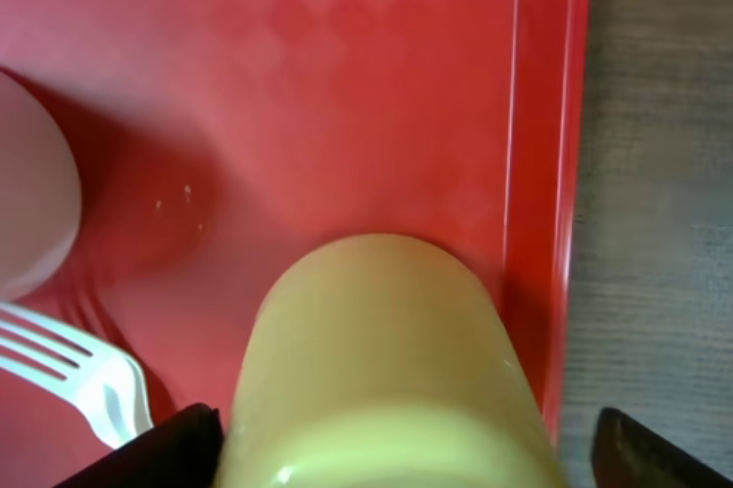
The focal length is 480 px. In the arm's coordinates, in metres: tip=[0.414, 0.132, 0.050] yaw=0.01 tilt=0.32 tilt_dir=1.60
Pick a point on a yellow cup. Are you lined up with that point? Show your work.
Yellow cup: at (386, 431)
Where the gripper would land: (402, 428)
Offset right in the image ≈ -0.002 m
Offset up in the image ≈ 0.012 m
Image right, in the arm's axes = (cos(yaw), sin(yaw)) = (cos(0.01), sin(0.01)) = (1.000, 0.010)
Image up, in the arm's axes = (-sin(yaw), cos(yaw)) = (-0.010, 1.000)
Move = offset right · image right + offset up · image up = -0.002 · (1.000, 0.010) + 0.012 · (-0.010, 1.000) = (-0.002, 0.012) m
Goal = tip + move = (0.414, 0.132) + (-0.002, 0.012) = (0.412, 0.144) m
Distance to move = √((-0.002)² + 0.012²) = 0.012 m
Lined up (within 0.02 m)? 0.012 < 0.02, so yes
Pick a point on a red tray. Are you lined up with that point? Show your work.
Red tray: at (287, 119)
Where the gripper would land: (402, 428)
Offset right in the image ≈ -0.035 m
Offset up in the image ≈ 0.069 m
Image right, in the arm's axes = (cos(yaw), sin(yaw)) = (cos(0.01), sin(0.01)) = (1.000, 0.010)
Image up, in the arm's axes = (-sin(yaw), cos(yaw)) = (-0.010, 1.000)
Move = offset right · image right + offset up · image up = -0.035 · (1.000, 0.010) + 0.069 · (-0.010, 1.000) = (-0.036, 0.069) m
Goal = tip + move = (0.414, 0.132) + (-0.036, 0.069) = (0.378, 0.201) m
Distance to move = √((-0.036)² + 0.069²) = 0.078 m
Lined up (within 0.02 m)? 0.078 ≥ 0.02, so no
